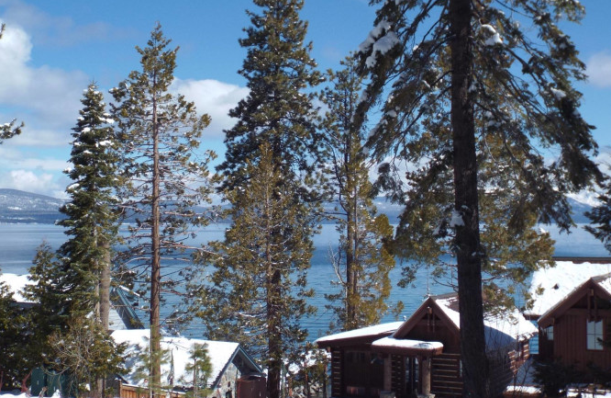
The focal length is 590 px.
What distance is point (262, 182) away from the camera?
27.2 metres

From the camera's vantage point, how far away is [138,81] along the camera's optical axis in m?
25.2

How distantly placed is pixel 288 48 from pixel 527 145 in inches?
876

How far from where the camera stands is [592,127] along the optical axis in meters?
9.59

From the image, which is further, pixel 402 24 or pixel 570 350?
pixel 570 350

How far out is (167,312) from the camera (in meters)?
63.1

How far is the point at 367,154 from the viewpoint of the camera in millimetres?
10810

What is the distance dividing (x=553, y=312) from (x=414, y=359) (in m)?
6.65

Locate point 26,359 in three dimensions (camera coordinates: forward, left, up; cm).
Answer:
(2060, 981, -563)

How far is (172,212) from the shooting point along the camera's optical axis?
83.4ft

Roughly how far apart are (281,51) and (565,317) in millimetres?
18850

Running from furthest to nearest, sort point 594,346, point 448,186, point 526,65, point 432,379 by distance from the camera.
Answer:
point 432,379 > point 594,346 > point 448,186 > point 526,65

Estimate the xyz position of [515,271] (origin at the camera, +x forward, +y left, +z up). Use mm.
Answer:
(20628, -7249, -2503)

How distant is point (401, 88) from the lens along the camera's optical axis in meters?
10.7

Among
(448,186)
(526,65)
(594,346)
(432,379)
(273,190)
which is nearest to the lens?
(526,65)

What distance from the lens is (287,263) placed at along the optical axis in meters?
27.4

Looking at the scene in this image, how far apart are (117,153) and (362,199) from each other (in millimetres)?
12835

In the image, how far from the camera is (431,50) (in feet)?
33.7

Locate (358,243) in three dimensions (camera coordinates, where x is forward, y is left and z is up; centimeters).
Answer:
(3075, -273, -228)

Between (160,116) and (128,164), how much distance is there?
258cm

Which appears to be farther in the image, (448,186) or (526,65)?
(448,186)

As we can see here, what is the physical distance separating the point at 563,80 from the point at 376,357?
16.3 m
